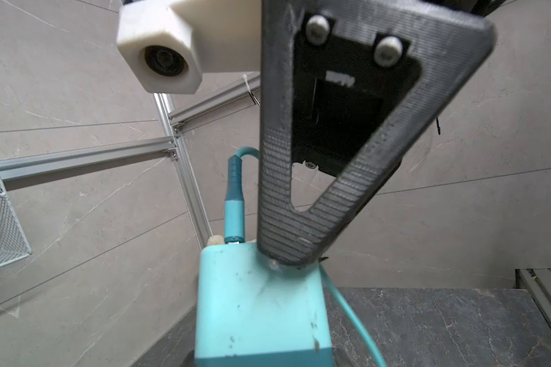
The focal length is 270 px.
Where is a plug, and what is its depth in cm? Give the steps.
Position in the image: (256, 321)
Opposite edges: (196, 328), (327, 319)
Size in pixels = √((327 − 196)² + (328 − 319)²) = 131 px
Actual size ≈ 3.9 cm
Distance = focal length × actual size / size in pixels = 270 × 3.9 / 131 = 8.0 cm
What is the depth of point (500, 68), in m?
0.45
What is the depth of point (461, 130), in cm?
49.4
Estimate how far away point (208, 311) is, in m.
0.08
